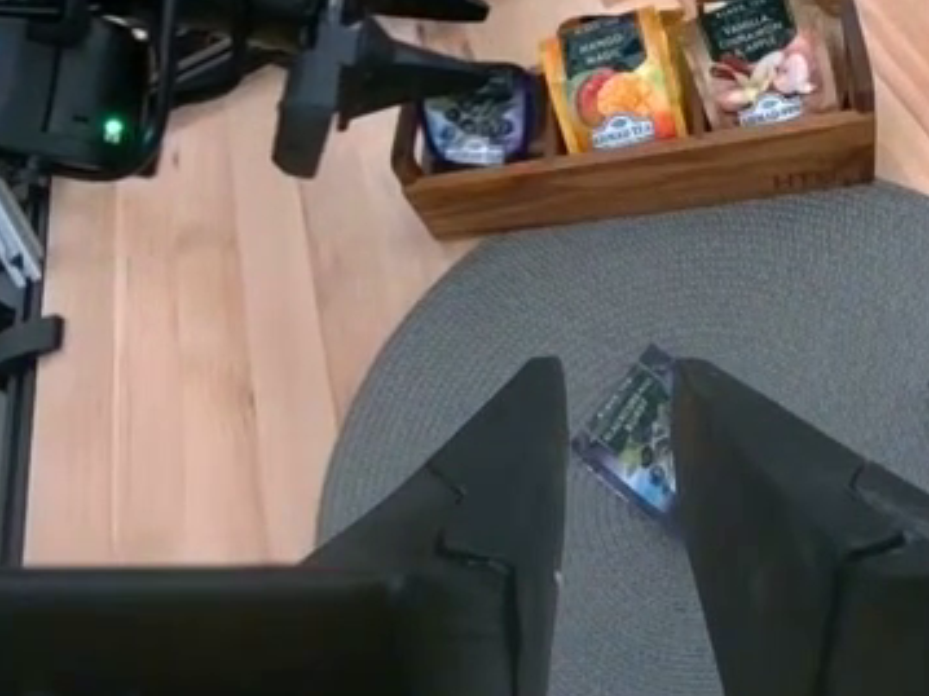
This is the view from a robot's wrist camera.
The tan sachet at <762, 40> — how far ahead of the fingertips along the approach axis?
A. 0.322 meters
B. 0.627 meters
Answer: A. 0.322 meters
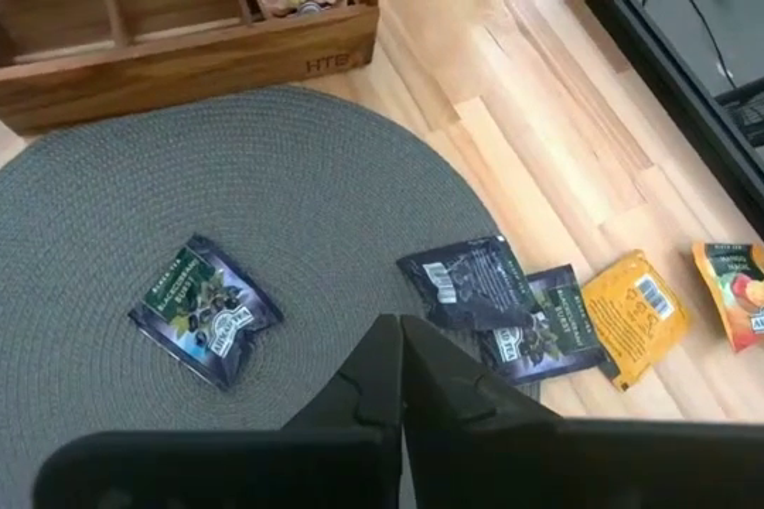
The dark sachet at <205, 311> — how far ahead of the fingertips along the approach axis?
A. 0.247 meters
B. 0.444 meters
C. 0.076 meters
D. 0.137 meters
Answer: D. 0.137 meters
